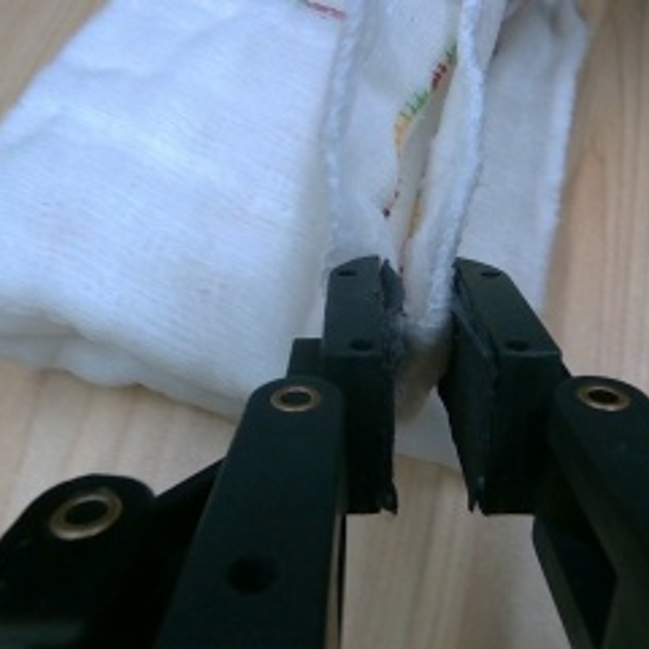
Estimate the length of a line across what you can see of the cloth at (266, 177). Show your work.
Actual span ≈ 12.9 cm
Edges: (5, 120), (549, 240)
Apparent span = √((549 - 5)² + (240 - 120)²) = 557 px
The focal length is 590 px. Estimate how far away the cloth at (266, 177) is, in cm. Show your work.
Depth = focal length × actual span / apparent span = 590 × 12.9 / 557 = 13.7 cm
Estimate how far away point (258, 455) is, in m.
0.063
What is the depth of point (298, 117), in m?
0.130
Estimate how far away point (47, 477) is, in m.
0.131
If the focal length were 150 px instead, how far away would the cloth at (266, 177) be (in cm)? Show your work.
Depth = focal length × actual span / apparent span = 150 × 12.9 / 557 = 3.5 cm
